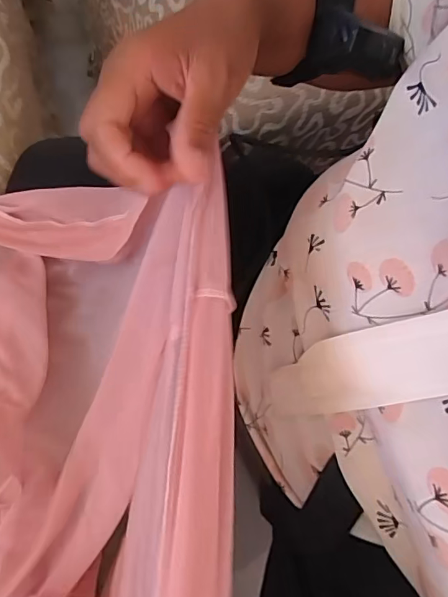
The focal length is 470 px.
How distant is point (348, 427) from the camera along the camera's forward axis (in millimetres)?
320

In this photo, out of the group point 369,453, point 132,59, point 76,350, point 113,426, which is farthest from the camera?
point 76,350

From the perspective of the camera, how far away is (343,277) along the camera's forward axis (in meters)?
0.285

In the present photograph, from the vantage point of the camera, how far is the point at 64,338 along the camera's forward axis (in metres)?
0.434

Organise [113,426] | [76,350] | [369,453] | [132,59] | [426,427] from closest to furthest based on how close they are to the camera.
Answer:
[132,59] → [426,427] → [369,453] → [113,426] → [76,350]

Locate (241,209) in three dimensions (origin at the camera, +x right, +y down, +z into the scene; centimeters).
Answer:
(1.6, -8.7, 44.8)

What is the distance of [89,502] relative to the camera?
1.226 ft

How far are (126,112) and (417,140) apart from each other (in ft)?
0.556

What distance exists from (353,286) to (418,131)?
99mm

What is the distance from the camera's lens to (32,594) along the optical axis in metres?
0.348

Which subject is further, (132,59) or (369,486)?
(369,486)

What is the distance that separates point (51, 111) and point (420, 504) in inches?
29.42

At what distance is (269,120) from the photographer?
0.545 meters

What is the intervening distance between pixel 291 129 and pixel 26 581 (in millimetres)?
508

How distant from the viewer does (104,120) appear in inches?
8.44

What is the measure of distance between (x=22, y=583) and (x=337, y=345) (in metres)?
0.272

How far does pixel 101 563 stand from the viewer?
34.9 cm

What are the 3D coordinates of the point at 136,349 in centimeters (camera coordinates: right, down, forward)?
(-6.5, 3.4, 34.9)

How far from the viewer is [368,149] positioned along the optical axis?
11.13 inches

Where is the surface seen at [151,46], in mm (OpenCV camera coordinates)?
(-36, -128, 221)

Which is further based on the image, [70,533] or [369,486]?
[70,533]

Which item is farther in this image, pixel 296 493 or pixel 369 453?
pixel 296 493

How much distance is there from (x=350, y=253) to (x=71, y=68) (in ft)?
3.048
